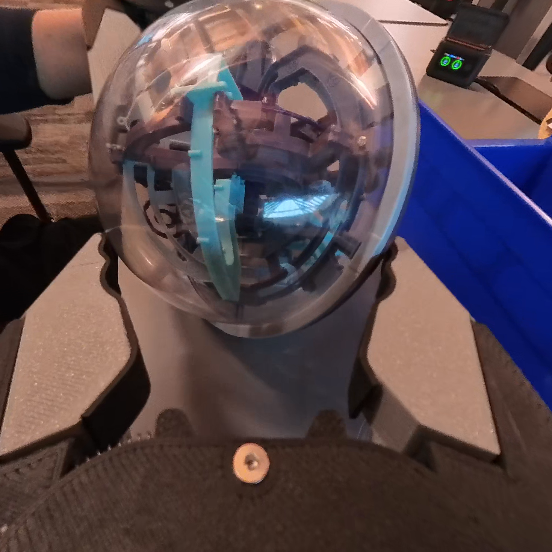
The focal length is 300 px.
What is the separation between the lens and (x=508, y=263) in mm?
173

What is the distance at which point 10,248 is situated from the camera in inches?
14.06

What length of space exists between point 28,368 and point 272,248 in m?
0.077

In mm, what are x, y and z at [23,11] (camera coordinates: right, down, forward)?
(-243, -255, 251)

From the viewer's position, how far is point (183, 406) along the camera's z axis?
0.553 feet

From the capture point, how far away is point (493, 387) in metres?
0.073

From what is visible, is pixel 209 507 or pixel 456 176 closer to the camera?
pixel 209 507

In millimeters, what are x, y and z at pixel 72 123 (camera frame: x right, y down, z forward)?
(-1090, -814, 1455)

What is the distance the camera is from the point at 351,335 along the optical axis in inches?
8.39

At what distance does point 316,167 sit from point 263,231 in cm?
2.9

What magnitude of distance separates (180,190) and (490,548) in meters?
0.108

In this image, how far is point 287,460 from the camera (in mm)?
53

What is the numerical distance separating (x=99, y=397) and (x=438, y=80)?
651 mm

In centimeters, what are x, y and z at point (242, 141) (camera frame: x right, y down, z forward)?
(-1.2, -4.7, 10.1)

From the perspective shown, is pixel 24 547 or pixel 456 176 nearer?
pixel 24 547

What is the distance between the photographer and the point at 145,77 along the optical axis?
3.95 inches

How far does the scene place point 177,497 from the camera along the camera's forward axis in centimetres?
4.7

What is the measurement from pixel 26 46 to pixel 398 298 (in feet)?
1.290

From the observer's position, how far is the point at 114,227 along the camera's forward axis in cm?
11.0

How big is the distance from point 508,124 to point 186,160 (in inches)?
21.16
